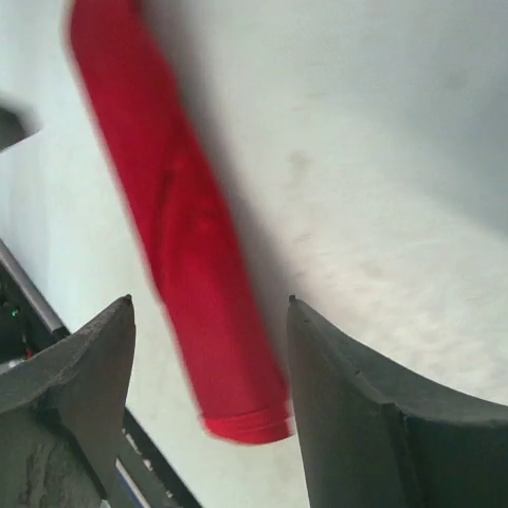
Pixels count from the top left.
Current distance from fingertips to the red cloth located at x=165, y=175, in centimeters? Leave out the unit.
11.1
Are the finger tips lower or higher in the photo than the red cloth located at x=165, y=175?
lower
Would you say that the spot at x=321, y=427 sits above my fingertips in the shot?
no
